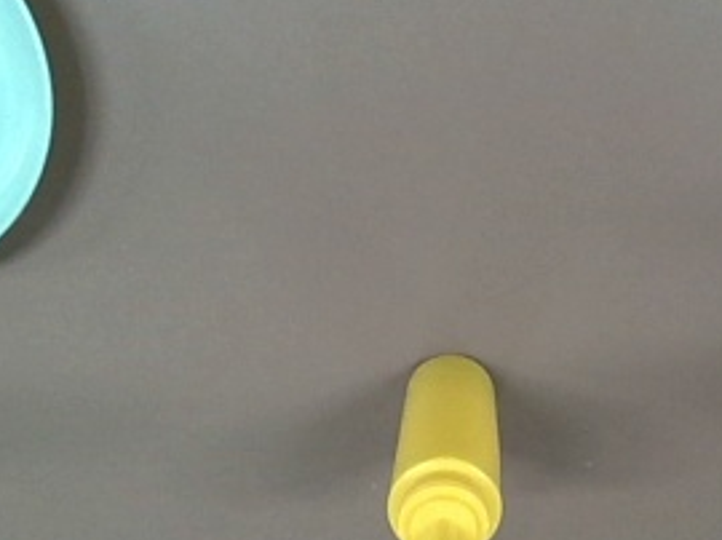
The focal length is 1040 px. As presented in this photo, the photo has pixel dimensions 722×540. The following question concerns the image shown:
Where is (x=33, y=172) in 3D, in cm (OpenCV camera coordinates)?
(-15.8, -4.8, 53.4)

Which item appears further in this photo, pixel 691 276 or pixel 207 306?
pixel 207 306

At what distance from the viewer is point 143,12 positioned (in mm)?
527

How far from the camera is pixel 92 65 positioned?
1.764 ft

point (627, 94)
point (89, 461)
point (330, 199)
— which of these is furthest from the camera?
point (89, 461)

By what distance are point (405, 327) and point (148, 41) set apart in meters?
0.19

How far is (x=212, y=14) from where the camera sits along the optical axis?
52.3 centimetres

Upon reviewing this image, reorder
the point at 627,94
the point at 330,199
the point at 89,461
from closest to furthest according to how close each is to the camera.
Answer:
1. the point at 627,94
2. the point at 330,199
3. the point at 89,461

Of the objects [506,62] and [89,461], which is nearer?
[506,62]

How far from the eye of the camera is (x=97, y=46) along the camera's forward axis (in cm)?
53.5

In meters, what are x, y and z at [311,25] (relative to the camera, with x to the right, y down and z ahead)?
(-0.023, -0.120, 0.519)

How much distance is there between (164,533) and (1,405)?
114 millimetres

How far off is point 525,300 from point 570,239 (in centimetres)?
4.1

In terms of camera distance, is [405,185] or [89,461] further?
[89,461]

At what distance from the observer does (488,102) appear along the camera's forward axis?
518mm

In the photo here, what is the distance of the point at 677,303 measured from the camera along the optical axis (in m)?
0.53

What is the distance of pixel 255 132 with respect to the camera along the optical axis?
0.54 metres

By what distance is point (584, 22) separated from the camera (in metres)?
0.50

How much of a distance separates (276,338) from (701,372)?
231 millimetres

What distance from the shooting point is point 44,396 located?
593 millimetres

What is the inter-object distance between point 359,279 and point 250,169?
3.13 inches

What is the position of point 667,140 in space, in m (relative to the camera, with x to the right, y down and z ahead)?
(0.156, -0.066, 0.512)

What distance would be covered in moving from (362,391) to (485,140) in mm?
153
